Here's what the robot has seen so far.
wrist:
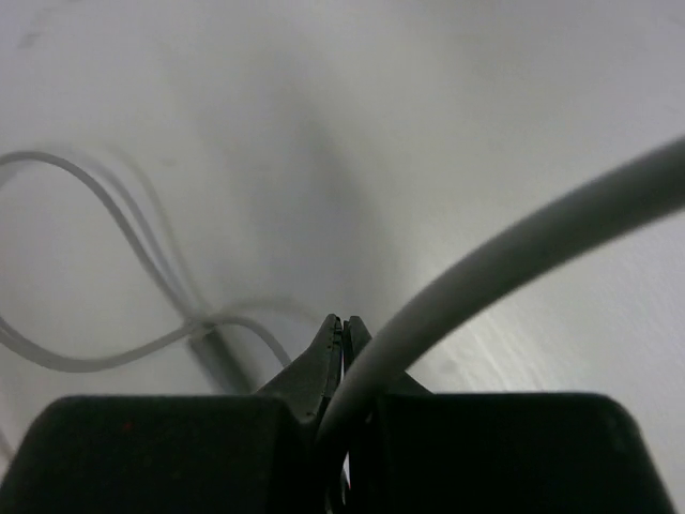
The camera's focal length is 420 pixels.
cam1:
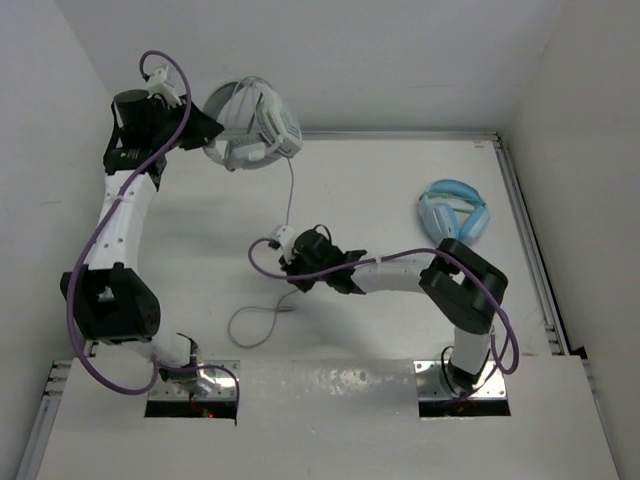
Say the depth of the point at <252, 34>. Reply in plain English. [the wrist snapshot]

It's 7.6 inches away.

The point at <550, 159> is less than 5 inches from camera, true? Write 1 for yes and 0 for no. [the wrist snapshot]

0

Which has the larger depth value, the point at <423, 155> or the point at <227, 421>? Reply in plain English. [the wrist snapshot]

The point at <423, 155>, by depth.

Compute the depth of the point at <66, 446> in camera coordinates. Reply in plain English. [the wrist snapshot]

Its depth is about 1.2 inches.

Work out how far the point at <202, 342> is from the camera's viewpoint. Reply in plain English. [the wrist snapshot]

Around 7.7 inches.

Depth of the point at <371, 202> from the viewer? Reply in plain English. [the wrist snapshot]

7.4 inches or so.

